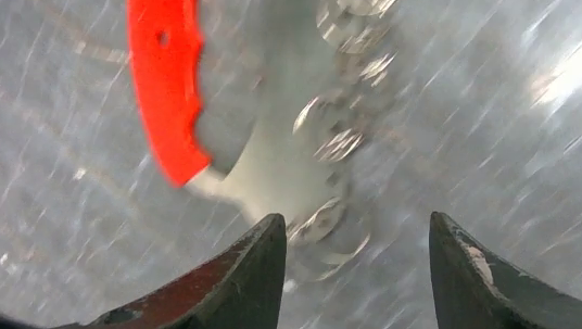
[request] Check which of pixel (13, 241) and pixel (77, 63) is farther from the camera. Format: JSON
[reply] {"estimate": "pixel (13, 241)"}
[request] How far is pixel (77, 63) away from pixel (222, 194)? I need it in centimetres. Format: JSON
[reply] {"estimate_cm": 8}
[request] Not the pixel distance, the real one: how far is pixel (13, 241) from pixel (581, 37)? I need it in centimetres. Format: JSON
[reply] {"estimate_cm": 27}
